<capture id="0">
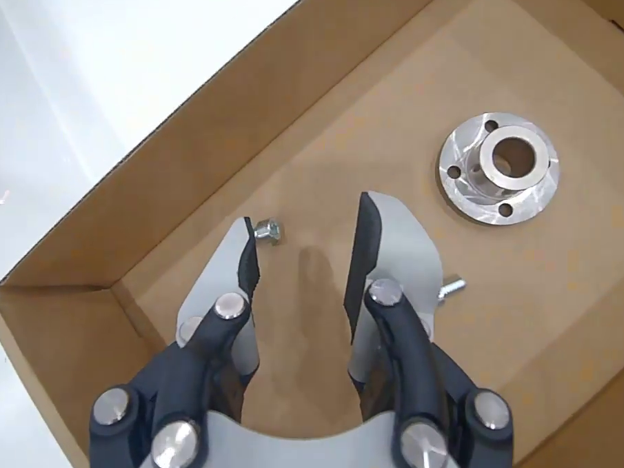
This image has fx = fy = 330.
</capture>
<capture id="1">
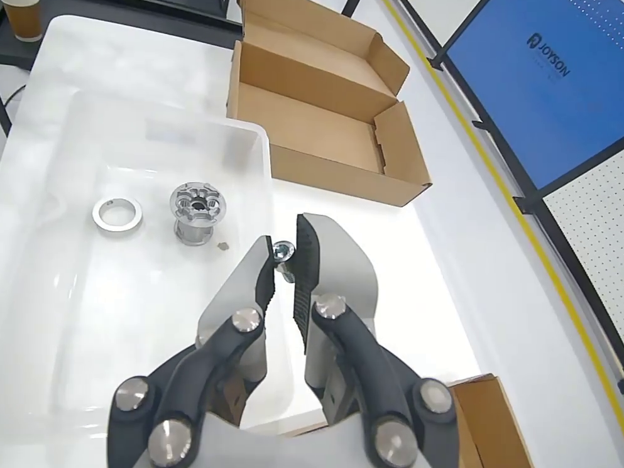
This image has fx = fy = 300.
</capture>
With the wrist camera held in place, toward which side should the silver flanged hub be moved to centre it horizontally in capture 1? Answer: Right
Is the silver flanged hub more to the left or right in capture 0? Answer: Right
